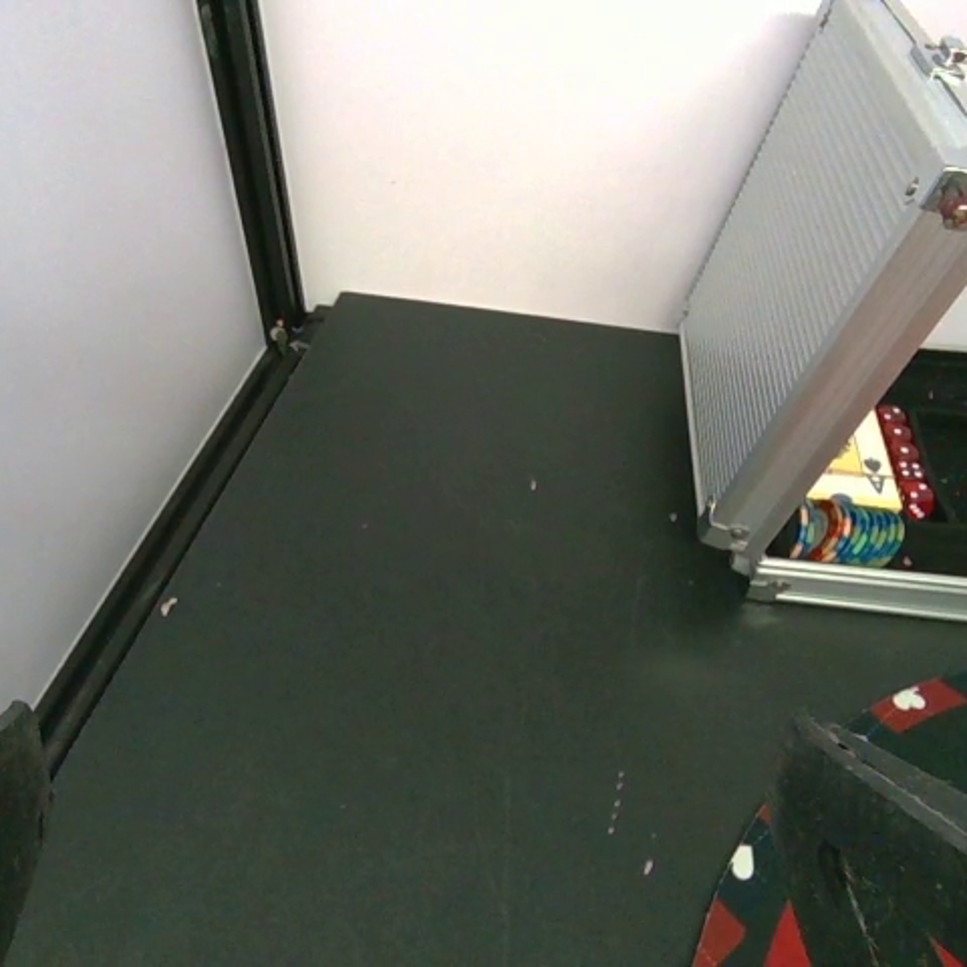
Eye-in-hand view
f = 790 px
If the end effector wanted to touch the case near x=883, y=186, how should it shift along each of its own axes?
7.0 in to the right, then 1.8 in up, then 9.7 in forward
